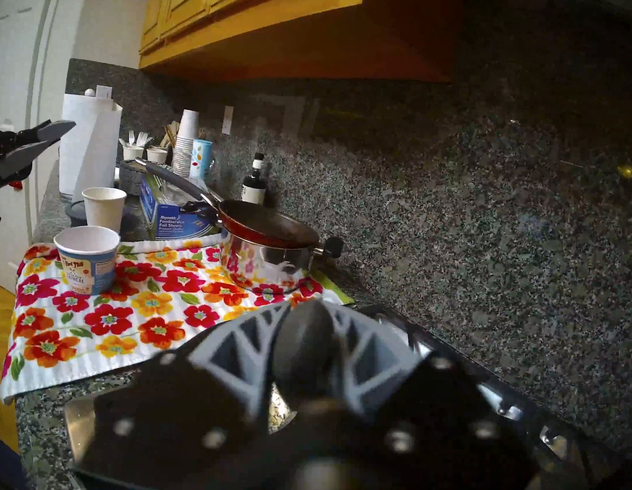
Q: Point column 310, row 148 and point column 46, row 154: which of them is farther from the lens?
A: Point column 46, row 154.
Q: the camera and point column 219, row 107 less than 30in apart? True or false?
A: False.
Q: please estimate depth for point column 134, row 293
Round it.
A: 17in.
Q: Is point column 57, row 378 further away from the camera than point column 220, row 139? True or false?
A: False.
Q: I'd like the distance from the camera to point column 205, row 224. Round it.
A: 26in.
